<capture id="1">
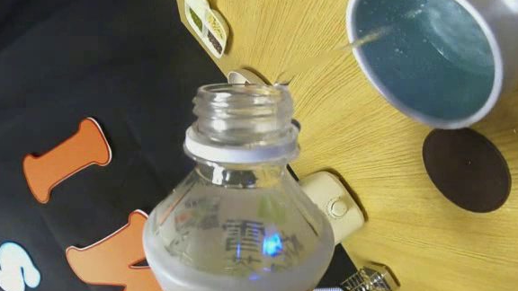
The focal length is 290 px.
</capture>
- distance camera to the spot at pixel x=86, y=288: 648 millimetres
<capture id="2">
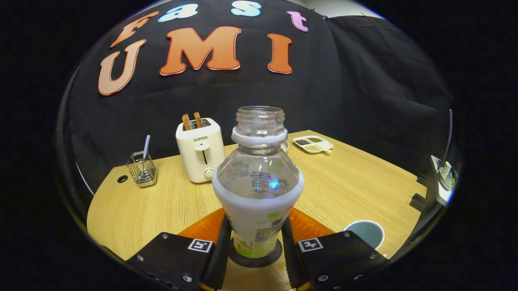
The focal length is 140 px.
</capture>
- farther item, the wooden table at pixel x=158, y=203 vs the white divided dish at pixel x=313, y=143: the white divided dish
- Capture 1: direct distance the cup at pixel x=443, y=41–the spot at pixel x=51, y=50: 1095 millimetres
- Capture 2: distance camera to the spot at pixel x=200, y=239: 68 millimetres
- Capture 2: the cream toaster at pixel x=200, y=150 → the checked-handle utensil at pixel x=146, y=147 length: 238 millimetres
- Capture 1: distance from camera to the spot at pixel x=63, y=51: 801 millimetres
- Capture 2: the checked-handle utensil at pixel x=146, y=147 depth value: 366 millimetres
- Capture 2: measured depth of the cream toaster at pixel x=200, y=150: 330 millimetres
